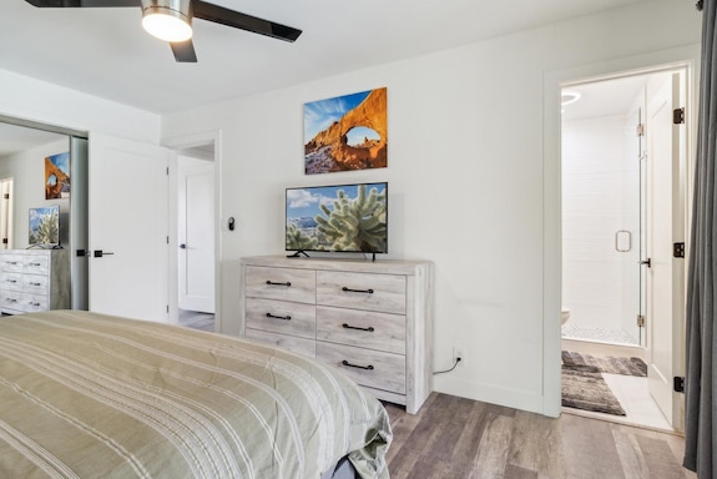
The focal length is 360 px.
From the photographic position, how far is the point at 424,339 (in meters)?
2.37

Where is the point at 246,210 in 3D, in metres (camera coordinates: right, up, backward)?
(-1.09, 0.28, -3.44)

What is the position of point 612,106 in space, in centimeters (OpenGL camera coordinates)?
(256, 134, -369)

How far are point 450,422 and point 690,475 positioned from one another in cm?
110

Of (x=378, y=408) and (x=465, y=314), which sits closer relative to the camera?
(x=378, y=408)

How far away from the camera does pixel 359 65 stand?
282 centimetres

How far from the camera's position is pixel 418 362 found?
7.46 ft

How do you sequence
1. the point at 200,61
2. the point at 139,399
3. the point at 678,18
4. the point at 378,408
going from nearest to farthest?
the point at 139,399 → the point at 378,408 → the point at 678,18 → the point at 200,61

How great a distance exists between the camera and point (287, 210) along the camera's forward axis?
2.99 metres

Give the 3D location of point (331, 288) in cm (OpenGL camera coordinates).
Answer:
(-19, -34, -247)

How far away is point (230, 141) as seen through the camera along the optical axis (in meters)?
3.54

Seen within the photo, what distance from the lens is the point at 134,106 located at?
3719 mm

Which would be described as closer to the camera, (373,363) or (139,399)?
(139,399)

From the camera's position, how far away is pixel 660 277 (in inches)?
93.7

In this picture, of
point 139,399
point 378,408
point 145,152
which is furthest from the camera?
point 145,152

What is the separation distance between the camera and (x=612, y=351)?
348 centimetres

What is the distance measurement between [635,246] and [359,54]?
3277 millimetres

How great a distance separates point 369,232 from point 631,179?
2.91 metres

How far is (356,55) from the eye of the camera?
2661 millimetres

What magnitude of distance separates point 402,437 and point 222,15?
238cm

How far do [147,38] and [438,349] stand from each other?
9.66 feet

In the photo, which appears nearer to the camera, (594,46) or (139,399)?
(139,399)

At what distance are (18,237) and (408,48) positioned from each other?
11.8 feet
